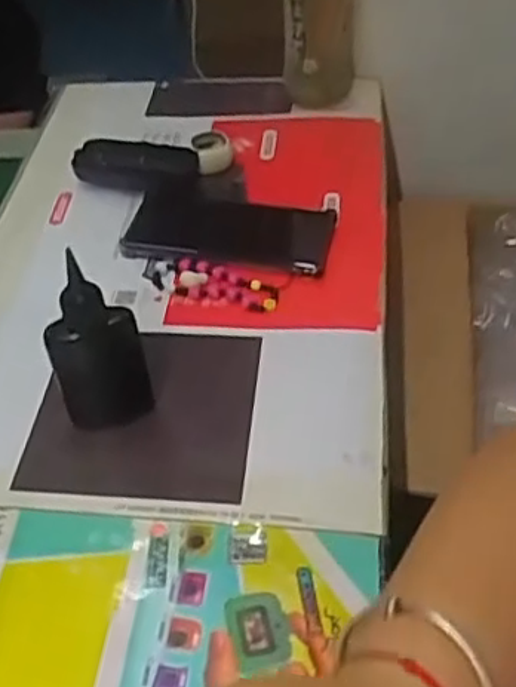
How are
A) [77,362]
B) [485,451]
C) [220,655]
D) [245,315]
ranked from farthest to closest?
[245,315], [77,362], [220,655], [485,451]

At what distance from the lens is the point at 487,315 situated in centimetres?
84.7

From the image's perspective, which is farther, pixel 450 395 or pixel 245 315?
pixel 450 395

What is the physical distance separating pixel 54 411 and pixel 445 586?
11.23 inches

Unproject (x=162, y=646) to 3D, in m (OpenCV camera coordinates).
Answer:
(-0.052, 0.162, 0.461)

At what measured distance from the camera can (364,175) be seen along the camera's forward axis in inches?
29.57

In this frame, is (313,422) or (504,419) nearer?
(313,422)

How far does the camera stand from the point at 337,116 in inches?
32.26

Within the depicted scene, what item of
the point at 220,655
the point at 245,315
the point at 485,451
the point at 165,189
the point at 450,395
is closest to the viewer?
the point at 485,451

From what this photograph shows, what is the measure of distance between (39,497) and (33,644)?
0.300ft

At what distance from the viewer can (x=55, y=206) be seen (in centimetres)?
71.3

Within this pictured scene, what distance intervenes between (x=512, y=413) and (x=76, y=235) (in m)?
0.421

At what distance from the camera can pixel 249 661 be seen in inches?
17.71

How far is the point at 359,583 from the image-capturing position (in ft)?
1.566

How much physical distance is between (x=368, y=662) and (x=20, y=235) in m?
0.513

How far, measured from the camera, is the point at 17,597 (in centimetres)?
48.6

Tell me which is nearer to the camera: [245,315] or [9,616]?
[9,616]

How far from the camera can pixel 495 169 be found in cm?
82.9

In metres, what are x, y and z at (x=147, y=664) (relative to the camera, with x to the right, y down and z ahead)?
(-0.059, 0.169, 0.455)

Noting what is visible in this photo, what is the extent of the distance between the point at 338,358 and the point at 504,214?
0.357 meters

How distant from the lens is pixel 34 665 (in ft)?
1.495

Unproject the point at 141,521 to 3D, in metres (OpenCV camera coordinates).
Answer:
(-0.070, 0.107, 0.511)

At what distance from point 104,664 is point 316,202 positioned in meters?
0.430
